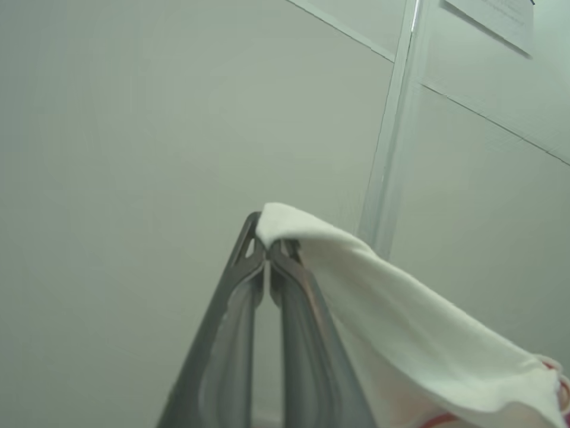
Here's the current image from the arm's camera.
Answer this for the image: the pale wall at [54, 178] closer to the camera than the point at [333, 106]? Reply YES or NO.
YES

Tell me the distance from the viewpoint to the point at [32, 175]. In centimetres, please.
about 33.3 centimetres

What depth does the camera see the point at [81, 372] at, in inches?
about 13.7 inches

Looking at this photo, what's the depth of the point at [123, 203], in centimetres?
about 37.4 centimetres

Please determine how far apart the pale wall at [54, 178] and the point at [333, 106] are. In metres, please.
about 0.431 metres

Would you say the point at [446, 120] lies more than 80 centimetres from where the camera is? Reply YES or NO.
NO

